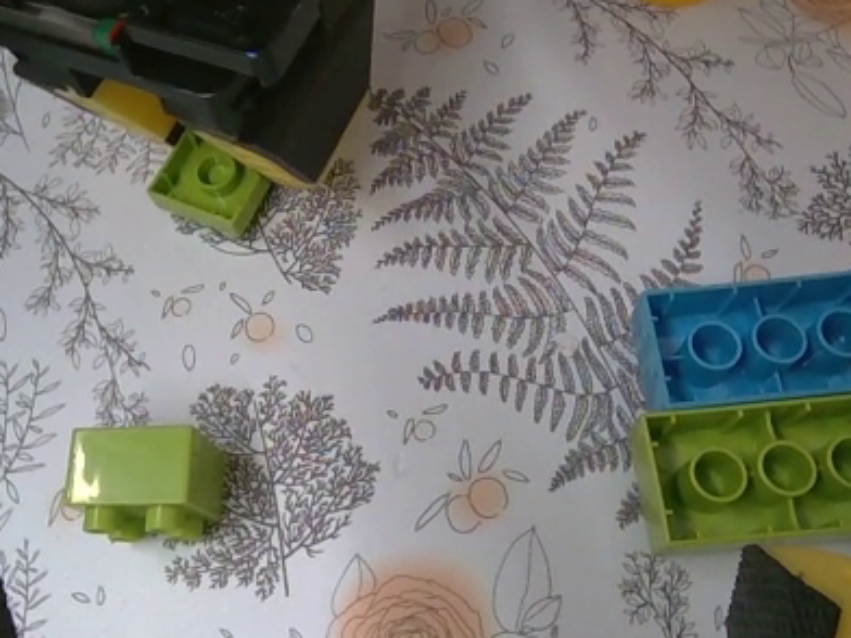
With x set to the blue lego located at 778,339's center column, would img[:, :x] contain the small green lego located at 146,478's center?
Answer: yes
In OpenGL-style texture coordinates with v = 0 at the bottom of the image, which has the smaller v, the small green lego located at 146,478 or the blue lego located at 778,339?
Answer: the small green lego
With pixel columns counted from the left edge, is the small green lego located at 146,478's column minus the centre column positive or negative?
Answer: negative
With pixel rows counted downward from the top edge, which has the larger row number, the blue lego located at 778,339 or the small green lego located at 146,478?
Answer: the small green lego
